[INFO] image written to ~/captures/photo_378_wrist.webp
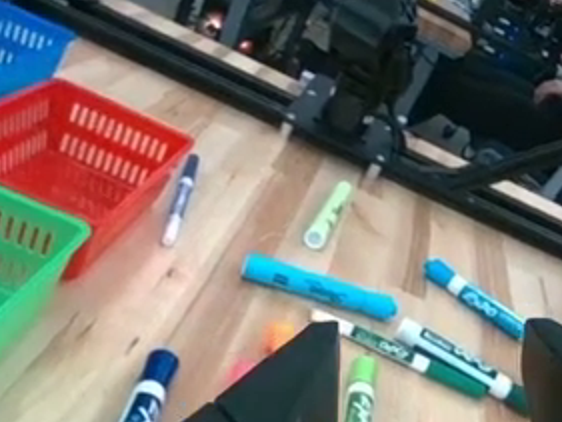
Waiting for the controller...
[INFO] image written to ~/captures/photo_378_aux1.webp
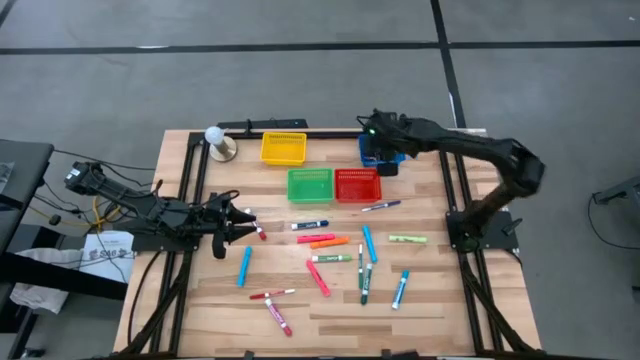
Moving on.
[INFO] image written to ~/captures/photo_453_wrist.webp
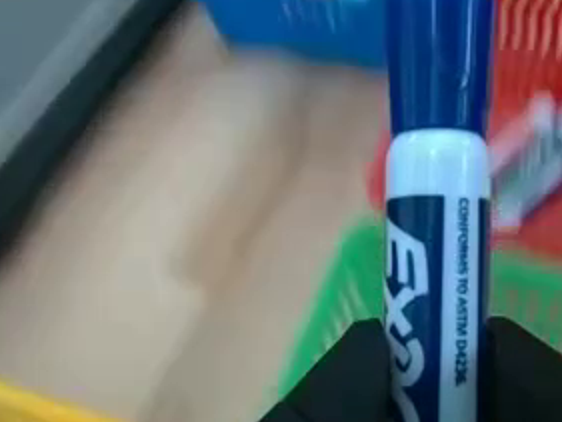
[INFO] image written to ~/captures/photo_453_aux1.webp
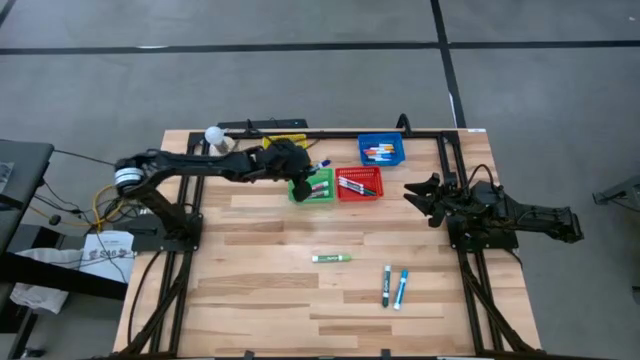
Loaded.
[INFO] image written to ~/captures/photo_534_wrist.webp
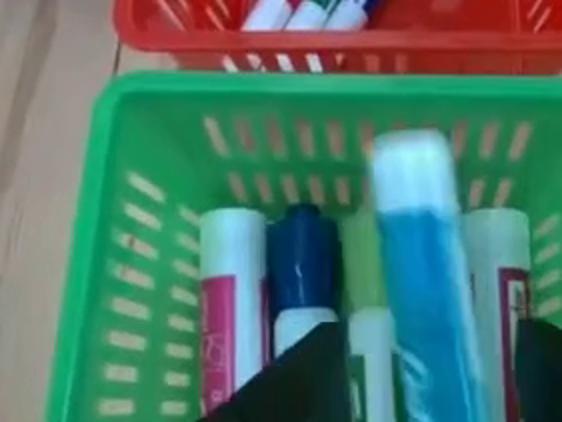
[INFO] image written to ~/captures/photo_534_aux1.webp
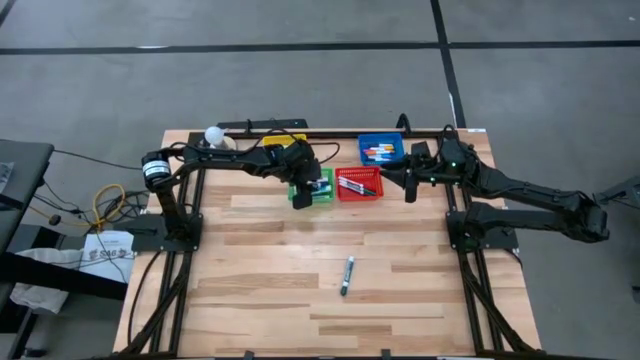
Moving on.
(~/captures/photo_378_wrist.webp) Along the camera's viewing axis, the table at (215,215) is 1.8 ft out.
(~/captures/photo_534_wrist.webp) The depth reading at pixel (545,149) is 0.5 ft.
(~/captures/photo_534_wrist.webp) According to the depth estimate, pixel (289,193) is 0.6 ft from the camera.
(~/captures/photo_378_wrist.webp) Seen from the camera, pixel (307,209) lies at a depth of 2.0 ft.
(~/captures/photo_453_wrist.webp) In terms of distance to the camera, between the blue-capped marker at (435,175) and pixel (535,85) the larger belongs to pixel (535,85).
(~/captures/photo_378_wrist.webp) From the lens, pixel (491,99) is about 7.5 ft away.
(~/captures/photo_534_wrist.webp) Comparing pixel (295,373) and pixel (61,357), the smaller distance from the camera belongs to pixel (295,373).
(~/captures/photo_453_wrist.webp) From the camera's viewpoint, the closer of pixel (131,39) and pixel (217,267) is pixel (217,267).
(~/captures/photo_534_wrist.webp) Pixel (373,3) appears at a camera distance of 0.6 ft.
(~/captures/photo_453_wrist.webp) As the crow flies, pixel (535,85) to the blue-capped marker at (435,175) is 0.8 ft.
